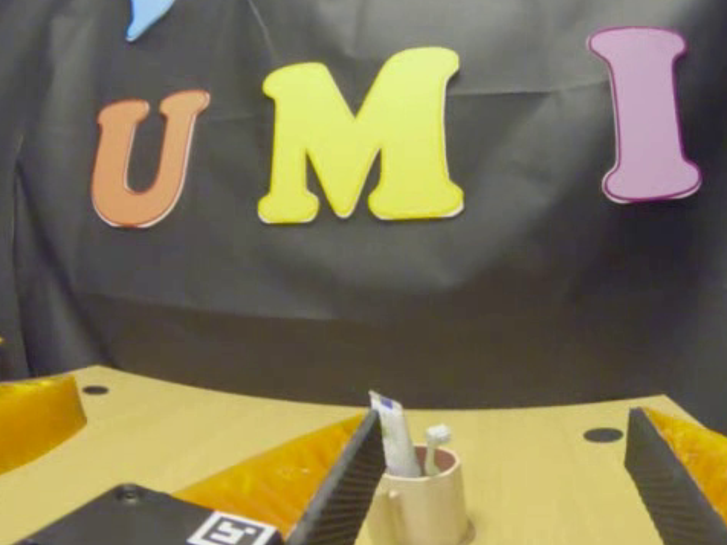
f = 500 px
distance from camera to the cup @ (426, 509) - 38.7 cm
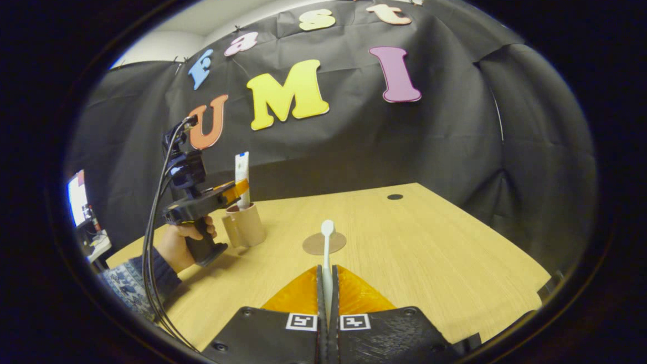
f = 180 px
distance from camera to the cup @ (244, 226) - 36.5 cm
